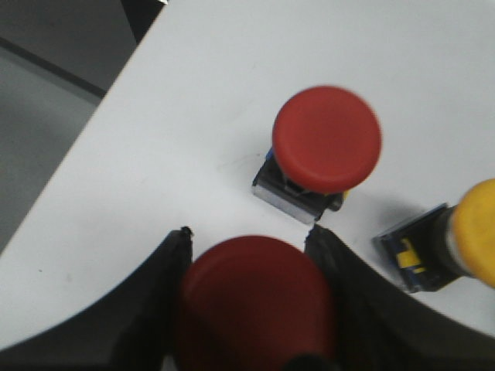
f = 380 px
- Which direction of camera yaw, left or right, would bring the red button at 327,137 closer to the middle of the image?
- right
- A sideways reach starts at the red button at 327,137 and ends at the yellow button at 473,222. Which image direction is that, right or left?
- right
